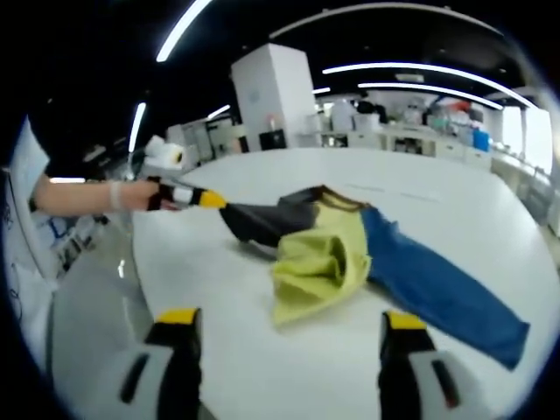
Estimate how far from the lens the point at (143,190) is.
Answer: I'd estimate 28 cm.
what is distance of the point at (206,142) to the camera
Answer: Maybe 524 cm.
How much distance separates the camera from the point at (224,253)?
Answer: Around 35 cm.
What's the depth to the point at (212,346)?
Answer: Roughly 18 cm.
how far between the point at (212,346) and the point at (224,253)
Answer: Best guess: 20 cm.
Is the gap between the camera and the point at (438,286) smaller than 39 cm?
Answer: Yes.
